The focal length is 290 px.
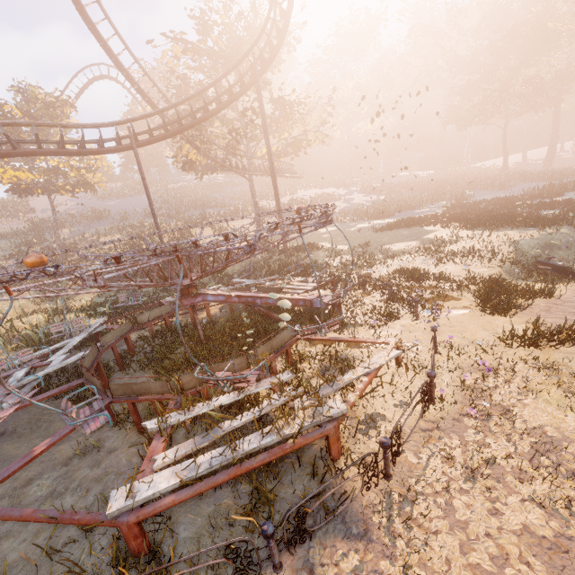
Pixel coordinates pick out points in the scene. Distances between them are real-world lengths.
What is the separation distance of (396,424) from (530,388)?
3.32 meters

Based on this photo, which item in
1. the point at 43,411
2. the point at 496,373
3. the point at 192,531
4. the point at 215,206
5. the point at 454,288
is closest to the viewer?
the point at 192,531

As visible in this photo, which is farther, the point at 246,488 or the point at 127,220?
the point at 127,220

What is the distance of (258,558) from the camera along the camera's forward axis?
3.50 m

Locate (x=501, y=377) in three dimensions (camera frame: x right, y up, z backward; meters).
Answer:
(4.55, -1.92, -6.11)

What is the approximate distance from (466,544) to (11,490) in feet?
26.8

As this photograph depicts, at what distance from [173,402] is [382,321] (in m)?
6.74

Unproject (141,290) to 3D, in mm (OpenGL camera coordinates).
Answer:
(-10021, -216, -19734)

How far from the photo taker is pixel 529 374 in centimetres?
605

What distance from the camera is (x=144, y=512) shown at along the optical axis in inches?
155

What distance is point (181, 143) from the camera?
2711 centimetres

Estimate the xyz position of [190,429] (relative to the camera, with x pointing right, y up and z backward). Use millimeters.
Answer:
(-2113, -3115, -6289)

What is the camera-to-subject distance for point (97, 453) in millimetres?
6609

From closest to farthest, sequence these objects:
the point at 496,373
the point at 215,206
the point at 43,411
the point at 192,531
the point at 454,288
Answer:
the point at 192,531
the point at 496,373
the point at 43,411
the point at 454,288
the point at 215,206

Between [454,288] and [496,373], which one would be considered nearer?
[496,373]

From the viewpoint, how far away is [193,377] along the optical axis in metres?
6.43

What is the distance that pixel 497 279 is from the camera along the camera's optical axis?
36.4ft

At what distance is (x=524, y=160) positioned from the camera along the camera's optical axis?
69.2 m

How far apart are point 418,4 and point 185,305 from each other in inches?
3003

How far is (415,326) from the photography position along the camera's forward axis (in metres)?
8.91

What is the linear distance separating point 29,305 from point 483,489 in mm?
28227

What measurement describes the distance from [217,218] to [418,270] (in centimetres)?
3082

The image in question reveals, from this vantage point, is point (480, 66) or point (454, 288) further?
point (480, 66)
